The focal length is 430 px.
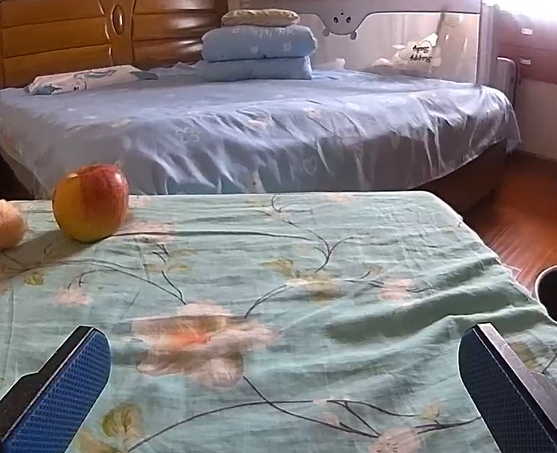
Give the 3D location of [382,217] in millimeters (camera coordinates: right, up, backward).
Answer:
(124, 10, -502)

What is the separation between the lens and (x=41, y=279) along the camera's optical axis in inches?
14.76

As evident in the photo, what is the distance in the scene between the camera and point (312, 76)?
6.591ft

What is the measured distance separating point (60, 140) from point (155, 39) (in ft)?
6.85

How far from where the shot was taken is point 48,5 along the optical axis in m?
2.00

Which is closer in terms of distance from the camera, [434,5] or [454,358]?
[454,358]

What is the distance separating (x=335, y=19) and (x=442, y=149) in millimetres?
1459

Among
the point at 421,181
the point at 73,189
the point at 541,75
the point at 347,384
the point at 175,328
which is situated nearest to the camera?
the point at 347,384

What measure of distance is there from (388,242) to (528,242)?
1333 mm

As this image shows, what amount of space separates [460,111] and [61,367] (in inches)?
57.95

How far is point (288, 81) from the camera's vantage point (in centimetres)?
177.1

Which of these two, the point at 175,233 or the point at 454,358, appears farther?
the point at 175,233

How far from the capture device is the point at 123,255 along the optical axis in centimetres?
42.3

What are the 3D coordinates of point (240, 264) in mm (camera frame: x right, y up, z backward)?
(-36, -36, -408)

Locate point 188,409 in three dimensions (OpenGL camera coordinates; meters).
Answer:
(-0.055, -0.113, -0.244)

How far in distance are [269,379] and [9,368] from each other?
19.1 centimetres

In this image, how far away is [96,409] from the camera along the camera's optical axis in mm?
236

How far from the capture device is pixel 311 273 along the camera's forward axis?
1.288 feet

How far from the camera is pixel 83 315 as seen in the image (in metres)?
0.33

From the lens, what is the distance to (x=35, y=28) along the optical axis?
78.05 inches

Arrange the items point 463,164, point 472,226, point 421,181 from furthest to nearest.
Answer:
point 472,226, point 463,164, point 421,181

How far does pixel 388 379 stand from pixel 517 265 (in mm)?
1293
